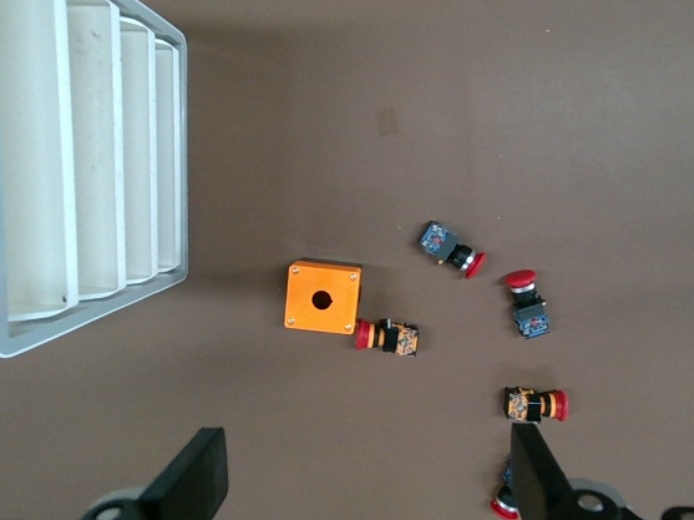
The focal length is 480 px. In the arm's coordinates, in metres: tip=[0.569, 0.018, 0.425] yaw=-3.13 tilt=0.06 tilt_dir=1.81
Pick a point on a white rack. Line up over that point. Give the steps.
White rack: at (87, 161)
Where the gripper would land: (388, 253)
Error right in the picture ≈ -0.256 m
Error up in the picture ≈ 0.109 m
Picture right, in the arm's axes = (cos(yaw), sin(yaw)) = (cos(-3.13), sin(-3.13)) = (-1.000, -0.012)
Picture up, in the arm's axes = (-sin(yaw), cos(yaw)) = (0.012, -1.000)
Move = error right × picture right + error up × picture up = -0.256 × (-1.000, -0.012) + 0.109 × (0.012, -1.000) = (0.257, -0.106) m
Target = tip + move = (0.569, 0.018) + (0.257, -0.106) = (0.826, -0.088) m
Length of the move = √(0.257² + (-0.106)²) = 0.278 m
Lined up already (within 0.02 m)? 0.278 ≥ 0.02, so no
